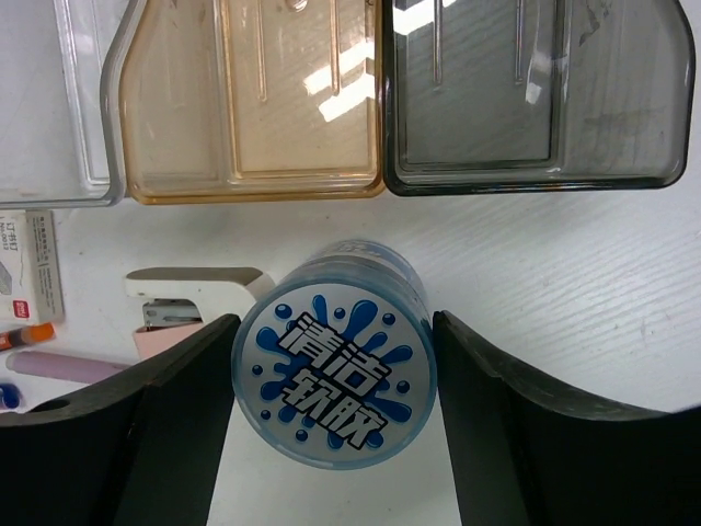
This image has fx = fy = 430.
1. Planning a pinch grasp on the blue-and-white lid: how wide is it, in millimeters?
59
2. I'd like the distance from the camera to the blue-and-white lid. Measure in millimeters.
124
